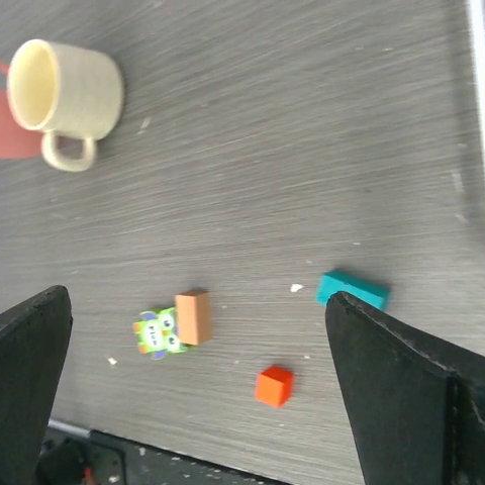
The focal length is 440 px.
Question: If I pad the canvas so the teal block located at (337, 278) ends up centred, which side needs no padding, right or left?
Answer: Left

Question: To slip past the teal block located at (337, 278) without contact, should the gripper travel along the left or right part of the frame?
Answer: Left

